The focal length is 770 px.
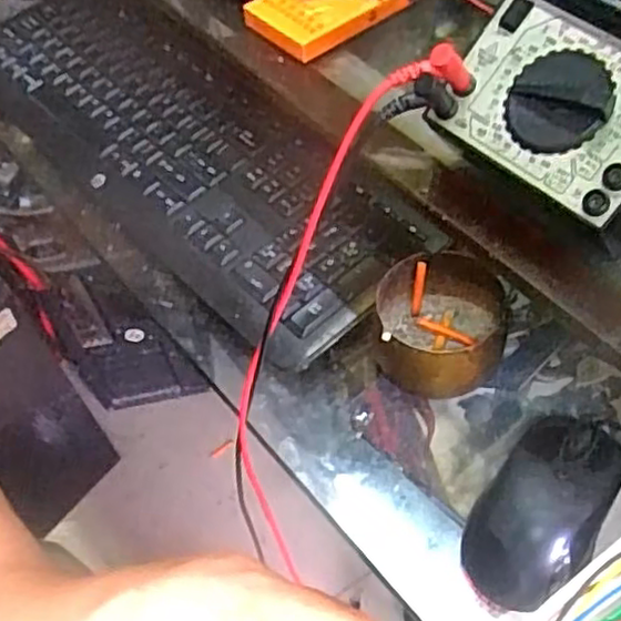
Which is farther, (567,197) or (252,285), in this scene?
(252,285)

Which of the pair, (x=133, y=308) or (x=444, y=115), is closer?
(x=444, y=115)

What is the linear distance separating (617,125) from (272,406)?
25.0 cm

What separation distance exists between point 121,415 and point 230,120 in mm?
799

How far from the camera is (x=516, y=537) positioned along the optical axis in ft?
1.174

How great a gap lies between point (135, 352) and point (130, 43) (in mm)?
600

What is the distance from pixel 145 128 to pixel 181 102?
35mm

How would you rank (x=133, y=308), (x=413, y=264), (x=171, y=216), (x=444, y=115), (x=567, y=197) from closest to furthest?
(x=567, y=197)
(x=444, y=115)
(x=413, y=264)
(x=171, y=216)
(x=133, y=308)

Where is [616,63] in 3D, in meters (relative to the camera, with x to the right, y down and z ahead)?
(0.130, -0.104, 0.326)

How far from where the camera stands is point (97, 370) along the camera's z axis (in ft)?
4.005

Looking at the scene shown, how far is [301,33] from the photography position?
45.6cm

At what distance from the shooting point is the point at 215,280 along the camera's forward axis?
20.15 inches

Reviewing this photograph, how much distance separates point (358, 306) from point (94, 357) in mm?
806

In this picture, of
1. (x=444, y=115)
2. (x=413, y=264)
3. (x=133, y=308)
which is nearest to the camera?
(x=444, y=115)

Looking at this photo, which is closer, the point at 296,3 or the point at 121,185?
the point at 296,3

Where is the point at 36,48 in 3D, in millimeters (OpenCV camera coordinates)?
(-227, -217, 691)

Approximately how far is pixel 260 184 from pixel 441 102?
0.220m

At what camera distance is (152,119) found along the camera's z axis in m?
0.618

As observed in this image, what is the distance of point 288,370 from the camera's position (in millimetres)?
471

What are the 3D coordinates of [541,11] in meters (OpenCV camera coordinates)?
(0.104, -0.132, 0.347)

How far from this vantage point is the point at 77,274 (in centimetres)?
103.5

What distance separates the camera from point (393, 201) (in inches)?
20.55

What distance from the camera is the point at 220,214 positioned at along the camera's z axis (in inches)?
21.43
